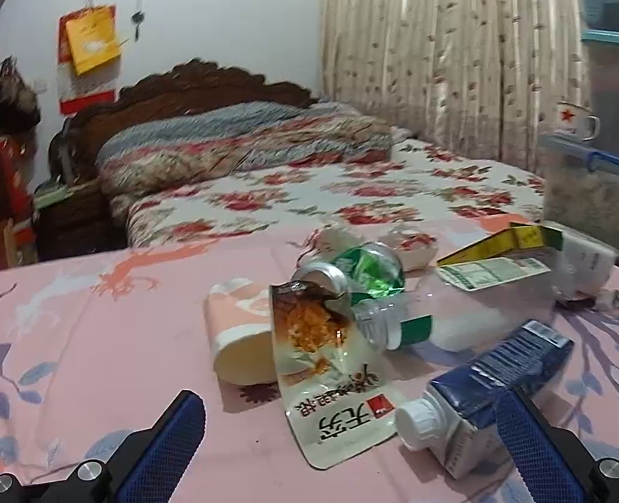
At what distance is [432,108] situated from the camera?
69.25 inches

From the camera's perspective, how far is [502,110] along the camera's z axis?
1.398 m

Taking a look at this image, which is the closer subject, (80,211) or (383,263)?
(383,263)

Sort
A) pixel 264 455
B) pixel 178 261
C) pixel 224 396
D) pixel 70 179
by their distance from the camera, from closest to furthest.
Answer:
pixel 264 455 → pixel 224 396 → pixel 178 261 → pixel 70 179

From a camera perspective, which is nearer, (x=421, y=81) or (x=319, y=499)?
(x=319, y=499)

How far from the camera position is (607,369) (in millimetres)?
232

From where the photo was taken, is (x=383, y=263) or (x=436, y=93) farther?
(x=436, y=93)

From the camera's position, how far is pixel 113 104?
6.185ft

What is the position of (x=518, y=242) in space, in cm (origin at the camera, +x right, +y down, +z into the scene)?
(19.2, -1.3, 29.9)

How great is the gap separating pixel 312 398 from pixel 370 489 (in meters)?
0.068

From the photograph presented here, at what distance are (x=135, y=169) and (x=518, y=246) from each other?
136.8 cm

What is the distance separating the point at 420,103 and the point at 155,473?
6.649 ft

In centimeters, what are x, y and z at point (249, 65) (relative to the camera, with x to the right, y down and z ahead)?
(-44.3, -129.4, 228.4)

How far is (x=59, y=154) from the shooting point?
1.755m

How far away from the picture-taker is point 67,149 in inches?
70.04

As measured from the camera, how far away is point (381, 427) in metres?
0.208

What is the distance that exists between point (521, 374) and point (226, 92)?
242.9 cm

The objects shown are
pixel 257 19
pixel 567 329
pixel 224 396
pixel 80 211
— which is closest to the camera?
pixel 224 396

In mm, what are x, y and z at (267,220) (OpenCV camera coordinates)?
(-101, -75, 878)

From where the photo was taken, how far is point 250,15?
2.141 m

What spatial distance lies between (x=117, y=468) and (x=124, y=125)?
2.314 metres

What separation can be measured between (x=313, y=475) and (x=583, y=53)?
160.3 cm

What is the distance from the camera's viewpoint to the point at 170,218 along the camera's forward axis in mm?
951
